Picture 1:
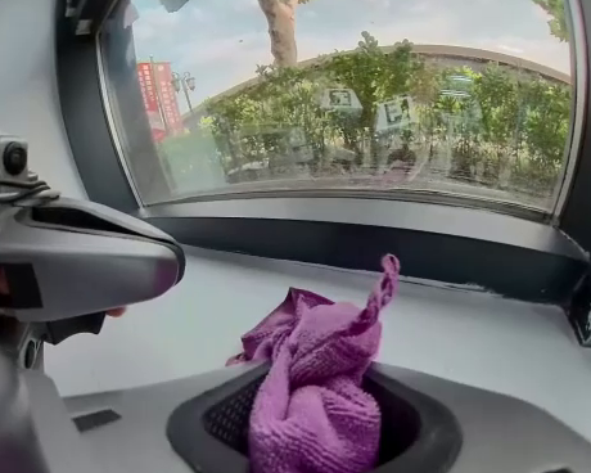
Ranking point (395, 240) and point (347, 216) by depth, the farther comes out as point (347, 216).
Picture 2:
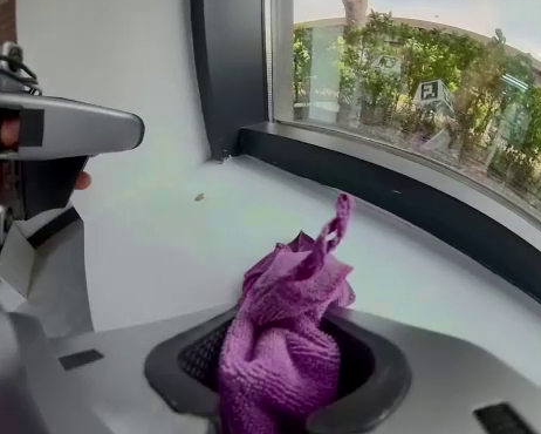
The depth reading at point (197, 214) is 205 mm.
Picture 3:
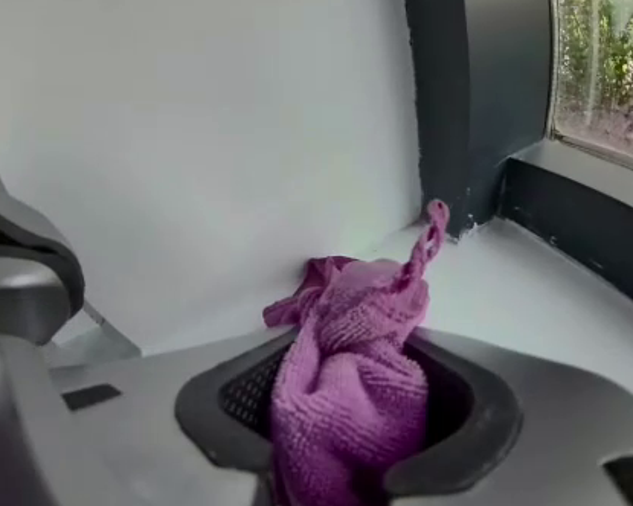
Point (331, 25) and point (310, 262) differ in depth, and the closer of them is point (331, 25).
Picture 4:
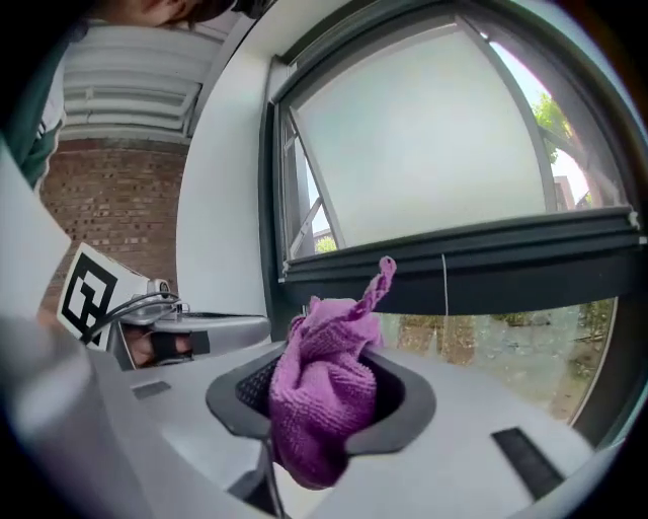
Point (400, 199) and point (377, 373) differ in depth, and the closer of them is point (377, 373).
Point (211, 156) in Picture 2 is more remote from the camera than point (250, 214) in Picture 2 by 121 mm.
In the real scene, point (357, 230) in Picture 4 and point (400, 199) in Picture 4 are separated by 176 mm, point to point.
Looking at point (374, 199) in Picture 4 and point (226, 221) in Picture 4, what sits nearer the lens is point (226, 221) in Picture 4.
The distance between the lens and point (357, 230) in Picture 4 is 531 mm.
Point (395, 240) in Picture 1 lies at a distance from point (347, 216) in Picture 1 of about 46 mm.
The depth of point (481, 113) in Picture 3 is 88 mm.
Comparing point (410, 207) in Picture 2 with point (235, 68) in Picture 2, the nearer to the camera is point (410, 207) in Picture 2.
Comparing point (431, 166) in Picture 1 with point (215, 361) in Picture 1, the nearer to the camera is point (215, 361) in Picture 1.
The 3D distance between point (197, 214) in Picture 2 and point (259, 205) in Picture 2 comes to 75 mm.
